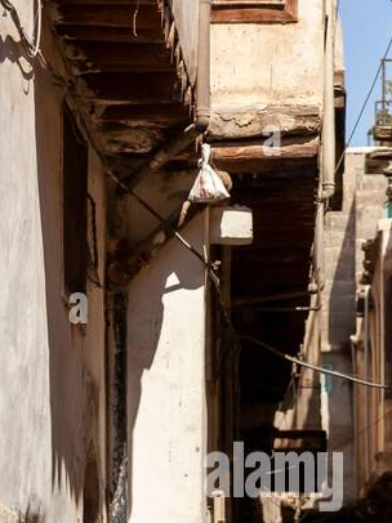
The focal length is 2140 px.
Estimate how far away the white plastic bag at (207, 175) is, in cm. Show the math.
Opposite edges: (210, 146), (192, 204)
True span ≈ 38.8 cm
Apparent span = √((210 − 192)² + (204 − 146)²) = 61 px
Distance from the camera = focal length × true span / apparent span = 2140 × 38.8 / 61 = 1361.2 cm
